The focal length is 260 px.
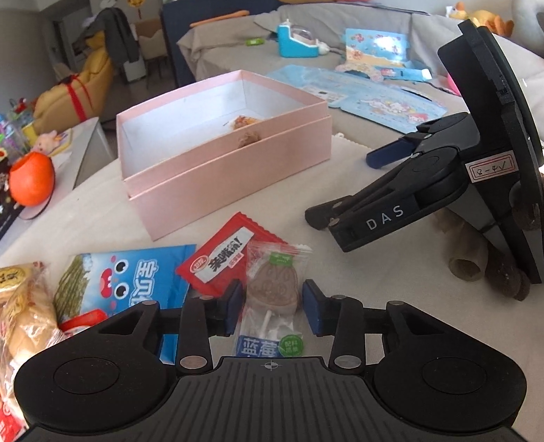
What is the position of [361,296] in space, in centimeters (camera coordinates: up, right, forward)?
(-5.0, 6.0, 16.4)

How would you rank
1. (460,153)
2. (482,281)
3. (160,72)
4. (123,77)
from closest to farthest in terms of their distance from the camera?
(460,153) → (482,281) → (160,72) → (123,77)

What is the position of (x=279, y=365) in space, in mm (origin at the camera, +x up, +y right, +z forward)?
(-37, 2, 60)

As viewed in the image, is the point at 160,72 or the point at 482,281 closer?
the point at 482,281

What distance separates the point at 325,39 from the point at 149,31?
2.19 meters

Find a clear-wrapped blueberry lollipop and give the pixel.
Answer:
[274,300]

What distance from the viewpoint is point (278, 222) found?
0.22 m

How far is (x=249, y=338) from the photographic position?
0.14 metres

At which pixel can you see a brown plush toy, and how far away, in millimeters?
[493,268], 159 millimeters

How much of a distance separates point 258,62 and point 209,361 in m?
1.18

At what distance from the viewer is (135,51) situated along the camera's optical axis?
1.45 m

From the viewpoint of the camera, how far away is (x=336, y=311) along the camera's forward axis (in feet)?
0.32

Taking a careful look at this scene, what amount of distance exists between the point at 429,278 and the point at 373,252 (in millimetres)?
49

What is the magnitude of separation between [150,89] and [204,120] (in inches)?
117.42

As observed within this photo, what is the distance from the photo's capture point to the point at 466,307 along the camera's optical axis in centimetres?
14.4

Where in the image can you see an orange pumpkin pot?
(32,179)

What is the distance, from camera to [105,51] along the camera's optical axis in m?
1.29

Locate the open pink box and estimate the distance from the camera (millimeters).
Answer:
(231, 174), 220 millimeters

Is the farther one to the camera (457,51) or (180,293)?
(180,293)

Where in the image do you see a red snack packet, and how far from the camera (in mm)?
(220,261), 184 mm

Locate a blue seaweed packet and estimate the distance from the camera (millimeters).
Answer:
(129, 275), 175 millimeters

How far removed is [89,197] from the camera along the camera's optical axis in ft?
0.91

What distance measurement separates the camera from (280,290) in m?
0.15
